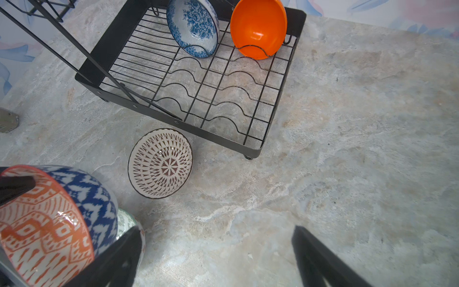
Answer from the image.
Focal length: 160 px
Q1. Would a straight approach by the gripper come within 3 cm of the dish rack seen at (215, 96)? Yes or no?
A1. Yes

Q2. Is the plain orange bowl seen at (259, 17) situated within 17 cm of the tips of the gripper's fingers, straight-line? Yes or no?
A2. No

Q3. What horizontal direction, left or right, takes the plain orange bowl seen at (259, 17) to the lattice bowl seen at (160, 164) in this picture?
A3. left

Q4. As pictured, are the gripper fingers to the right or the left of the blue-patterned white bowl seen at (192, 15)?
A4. right

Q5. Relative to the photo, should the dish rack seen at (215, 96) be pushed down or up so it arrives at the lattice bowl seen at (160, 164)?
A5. down

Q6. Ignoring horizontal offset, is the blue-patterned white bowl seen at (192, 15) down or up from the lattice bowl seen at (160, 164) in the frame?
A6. up

